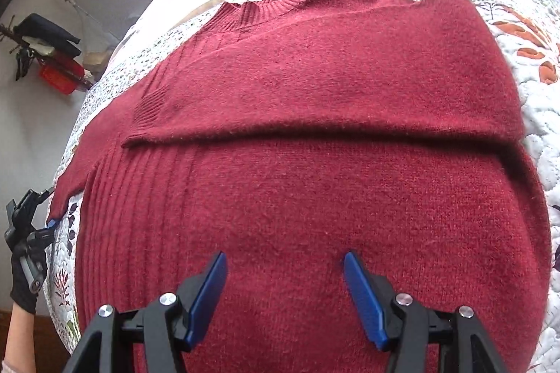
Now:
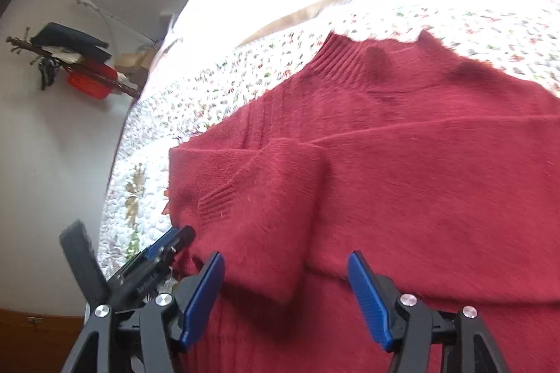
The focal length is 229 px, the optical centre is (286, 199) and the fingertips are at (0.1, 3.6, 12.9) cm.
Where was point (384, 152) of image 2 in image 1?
[228, 56]
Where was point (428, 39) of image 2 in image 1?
out of view
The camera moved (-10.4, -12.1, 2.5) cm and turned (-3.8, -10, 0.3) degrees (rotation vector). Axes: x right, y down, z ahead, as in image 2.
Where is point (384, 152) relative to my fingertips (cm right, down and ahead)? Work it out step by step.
Match in image 1: (228, 56)
Lens distortion: too large to triangulate
Estimated depth ≈ 16.8 cm
Right of the camera ≈ 7.8 cm
Down from the camera ≈ -3.8 cm
From the fingertips = (right, down, depth) − fingertips = (7.8, -3.8, 16.8) − (0.1, 3.6, 12.9) = (7.7, -7.4, 3.9) cm
Between the fingers? no
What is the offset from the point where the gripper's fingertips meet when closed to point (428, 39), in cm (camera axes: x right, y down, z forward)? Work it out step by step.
Match in image 1: out of view, so can't triangulate
Estimated depth ≈ 15.5 cm
Right of the camera ≈ 14.5 cm
Down from the camera ≈ -16.4 cm
From the fingertips = (right, down, depth) − fingertips = (14.5, -16.4, 15.5) − (0.1, 3.6, 12.9) = (14.4, -20.0, 2.6) cm
Between the fingers? no
